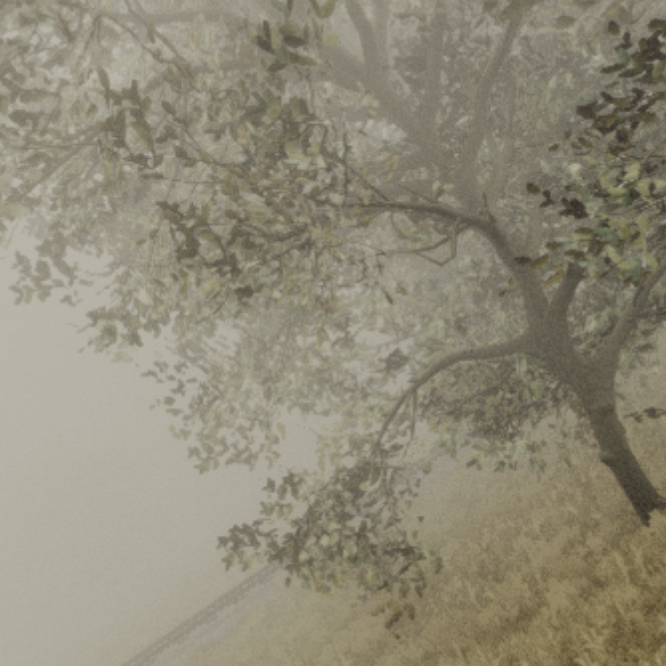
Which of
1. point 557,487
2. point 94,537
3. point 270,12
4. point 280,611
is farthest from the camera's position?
point 94,537

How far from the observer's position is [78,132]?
26.2ft

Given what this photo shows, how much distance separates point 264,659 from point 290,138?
1164 centimetres

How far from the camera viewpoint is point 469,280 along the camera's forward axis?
12982 millimetres

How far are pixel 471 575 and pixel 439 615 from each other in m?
0.87

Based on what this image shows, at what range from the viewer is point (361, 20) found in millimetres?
9219

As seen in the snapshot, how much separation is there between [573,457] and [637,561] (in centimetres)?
618

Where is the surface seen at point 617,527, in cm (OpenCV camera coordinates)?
(422, 296, 953)

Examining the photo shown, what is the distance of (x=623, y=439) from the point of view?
9005mm

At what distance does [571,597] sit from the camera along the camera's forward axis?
28.4 ft

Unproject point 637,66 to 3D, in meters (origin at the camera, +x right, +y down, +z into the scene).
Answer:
(2.36, -2.05, 5.35)

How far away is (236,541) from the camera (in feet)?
34.2

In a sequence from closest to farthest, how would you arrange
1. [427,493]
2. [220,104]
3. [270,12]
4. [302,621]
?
[220,104] < [270,12] < [302,621] < [427,493]

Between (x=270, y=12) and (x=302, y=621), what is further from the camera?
(x=302, y=621)

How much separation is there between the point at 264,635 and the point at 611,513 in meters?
9.80

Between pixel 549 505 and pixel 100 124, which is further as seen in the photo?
pixel 549 505

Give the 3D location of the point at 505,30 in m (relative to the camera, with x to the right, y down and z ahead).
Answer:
(2.20, -3.85, 8.81)

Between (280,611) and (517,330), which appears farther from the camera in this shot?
(280,611)
